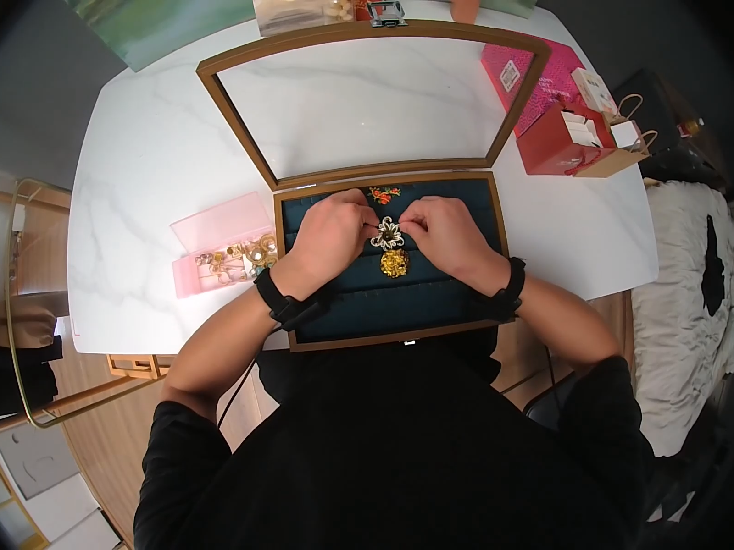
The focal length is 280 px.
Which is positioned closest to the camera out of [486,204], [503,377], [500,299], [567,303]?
[567,303]

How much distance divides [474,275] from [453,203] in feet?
0.30

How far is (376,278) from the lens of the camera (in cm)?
41.1

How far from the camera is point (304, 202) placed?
1.375 feet

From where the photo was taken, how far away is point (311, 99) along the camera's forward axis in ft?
1.40

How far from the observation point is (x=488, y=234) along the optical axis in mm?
422

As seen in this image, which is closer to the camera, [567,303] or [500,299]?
[567,303]

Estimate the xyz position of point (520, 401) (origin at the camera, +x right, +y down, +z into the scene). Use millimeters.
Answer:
(702, 566, 1044)

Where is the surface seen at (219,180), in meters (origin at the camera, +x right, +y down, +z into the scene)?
(-0.264, -0.173, 0.439)

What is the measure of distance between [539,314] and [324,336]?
0.976 feet

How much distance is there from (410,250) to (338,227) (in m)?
0.14

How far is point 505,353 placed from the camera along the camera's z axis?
110.8 centimetres

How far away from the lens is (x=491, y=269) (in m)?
0.31

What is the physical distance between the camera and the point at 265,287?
1.034ft

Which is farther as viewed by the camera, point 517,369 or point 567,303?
point 517,369

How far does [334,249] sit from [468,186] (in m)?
0.25

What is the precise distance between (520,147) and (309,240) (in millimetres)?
420

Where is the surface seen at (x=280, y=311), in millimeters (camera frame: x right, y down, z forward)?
(-100, 42, 313)

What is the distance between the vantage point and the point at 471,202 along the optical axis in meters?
0.42

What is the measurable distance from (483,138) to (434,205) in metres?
0.24

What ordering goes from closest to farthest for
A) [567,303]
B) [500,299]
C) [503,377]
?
[567,303]
[500,299]
[503,377]

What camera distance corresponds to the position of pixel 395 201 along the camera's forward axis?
418mm

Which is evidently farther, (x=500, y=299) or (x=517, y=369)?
(x=517, y=369)
